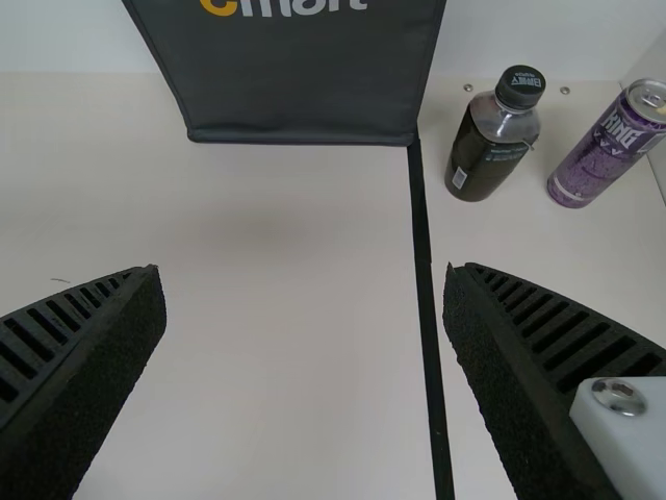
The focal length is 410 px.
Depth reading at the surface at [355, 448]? ~15.4 inches
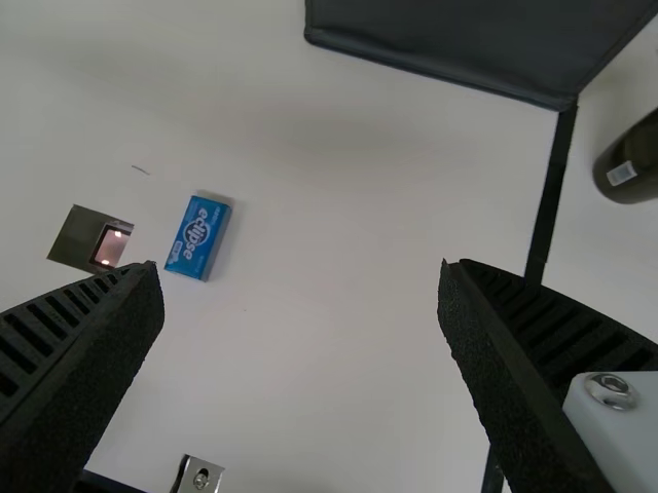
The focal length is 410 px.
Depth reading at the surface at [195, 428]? ~14.4 inches
